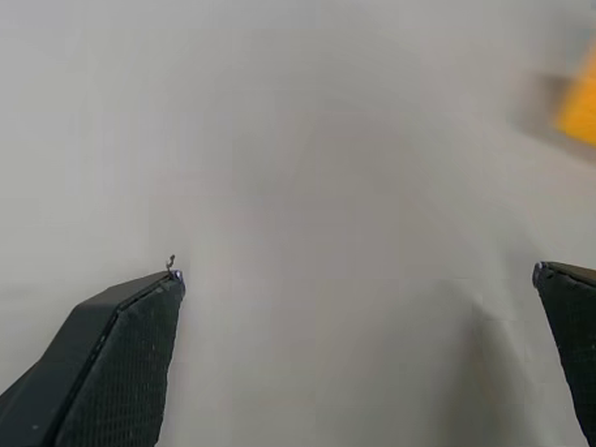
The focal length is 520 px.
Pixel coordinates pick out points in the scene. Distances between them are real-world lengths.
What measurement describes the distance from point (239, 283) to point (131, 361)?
0.045 m

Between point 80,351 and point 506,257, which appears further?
point 506,257

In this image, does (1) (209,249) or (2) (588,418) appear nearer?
(2) (588,418)

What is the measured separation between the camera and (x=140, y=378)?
0.250 feet

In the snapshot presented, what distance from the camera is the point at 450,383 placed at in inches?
4.14

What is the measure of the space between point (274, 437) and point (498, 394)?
4.8cm

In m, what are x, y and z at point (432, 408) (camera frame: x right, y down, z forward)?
(0.027, 0.038, 0.102)

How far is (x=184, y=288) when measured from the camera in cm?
11.2

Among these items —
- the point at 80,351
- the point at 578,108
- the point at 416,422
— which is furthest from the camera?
the point at 578,108

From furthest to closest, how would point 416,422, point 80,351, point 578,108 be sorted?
point 578,108
point 416,422
point 80,351

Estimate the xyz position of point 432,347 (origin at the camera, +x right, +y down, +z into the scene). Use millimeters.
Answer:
(29, 27, 110)

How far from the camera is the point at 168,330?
0.093 m

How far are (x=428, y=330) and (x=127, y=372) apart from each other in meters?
0.067

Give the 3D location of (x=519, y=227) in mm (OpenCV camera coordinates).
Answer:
(58, 1, 132)

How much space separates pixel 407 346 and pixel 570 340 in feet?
0.113

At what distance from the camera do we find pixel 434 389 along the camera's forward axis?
0.342ft

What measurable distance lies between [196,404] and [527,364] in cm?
7.1

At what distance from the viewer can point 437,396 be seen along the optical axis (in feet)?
0.338

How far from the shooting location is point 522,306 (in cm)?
11.7

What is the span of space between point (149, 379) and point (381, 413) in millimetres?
47

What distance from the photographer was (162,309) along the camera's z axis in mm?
90

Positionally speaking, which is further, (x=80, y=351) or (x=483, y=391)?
(x=483, y=391)

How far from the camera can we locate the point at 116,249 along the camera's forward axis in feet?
0.393
